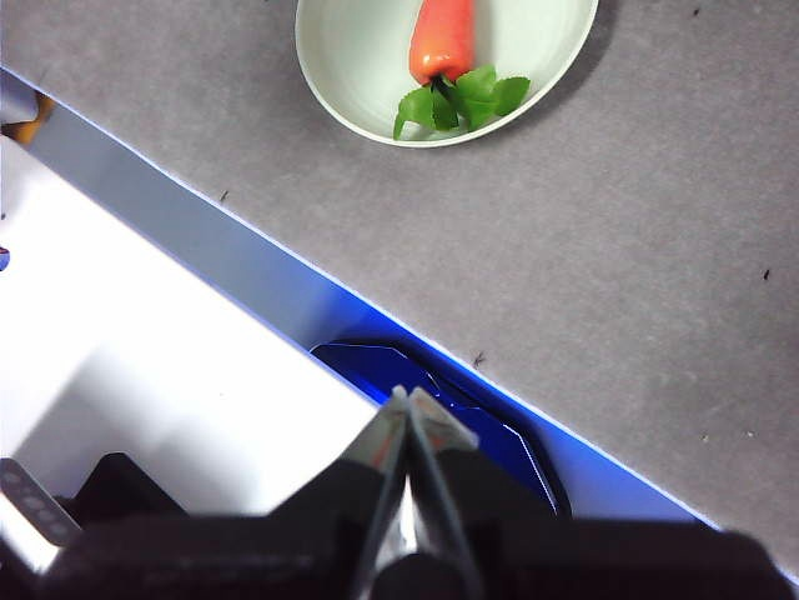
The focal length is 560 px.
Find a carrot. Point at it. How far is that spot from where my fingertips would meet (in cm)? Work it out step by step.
Where the fingertips would meet: at (408, 407), depth ~ 13.4 cm
Carrot: at (442, 43), depth ~ 34.4 cm
Ahead = object depth - fingertip depth = 34.4 - 13.4 = 21.0 cm
Right of the fingertips ~ 2.0 cm
Down from the fingertips ~ -18.1 cm
Total distance = sqrt(ahead**2 + right**2 + down**2) = sqrt(21.0**2 + 2.0**2 + (-18.1)**2) = 27.8 cm
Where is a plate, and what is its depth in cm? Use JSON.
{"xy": [353, 43], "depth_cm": 40.6}
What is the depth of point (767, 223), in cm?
31.1
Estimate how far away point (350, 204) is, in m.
0.384
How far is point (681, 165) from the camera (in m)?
0.329
